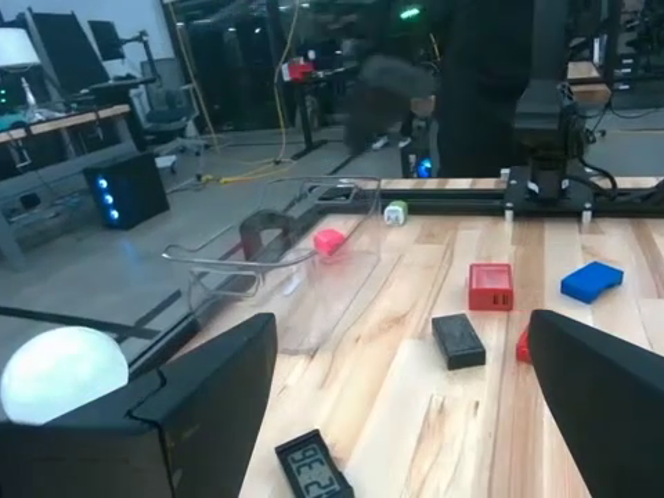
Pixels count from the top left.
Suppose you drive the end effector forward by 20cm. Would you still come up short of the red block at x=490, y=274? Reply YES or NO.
YES

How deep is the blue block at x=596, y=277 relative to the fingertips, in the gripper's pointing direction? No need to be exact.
0.35m more.

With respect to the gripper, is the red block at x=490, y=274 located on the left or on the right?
Right for the red block at x=490, y=274.

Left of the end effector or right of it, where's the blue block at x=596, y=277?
Hmm, right.

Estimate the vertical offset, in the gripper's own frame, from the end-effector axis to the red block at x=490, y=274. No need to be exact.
Go 0.13m down.

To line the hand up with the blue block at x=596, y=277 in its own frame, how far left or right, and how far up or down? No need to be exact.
It's 0.24m to the right and 0.13m down.

